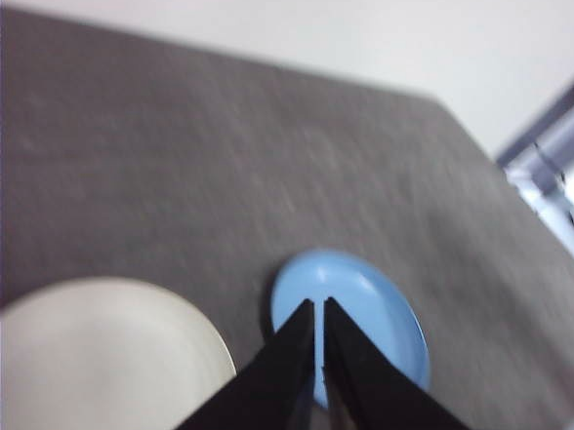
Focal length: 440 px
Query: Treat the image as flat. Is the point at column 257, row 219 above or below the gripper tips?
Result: The point at column 257, row 219 appears above the gripper tips in the image.
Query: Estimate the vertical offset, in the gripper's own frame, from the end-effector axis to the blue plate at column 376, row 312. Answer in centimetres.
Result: Go 24.6 centimetres down.
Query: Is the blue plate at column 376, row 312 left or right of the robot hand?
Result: That's right.
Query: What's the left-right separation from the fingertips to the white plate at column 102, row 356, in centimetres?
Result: 17.9 centimetres to the left or so.
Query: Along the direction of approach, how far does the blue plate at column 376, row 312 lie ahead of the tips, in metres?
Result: Around 0.363 metres forward.
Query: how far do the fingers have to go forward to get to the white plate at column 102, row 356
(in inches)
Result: 7.7 inches more.
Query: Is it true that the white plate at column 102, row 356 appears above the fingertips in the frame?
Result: No.
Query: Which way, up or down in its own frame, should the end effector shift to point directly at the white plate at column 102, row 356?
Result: Go down.
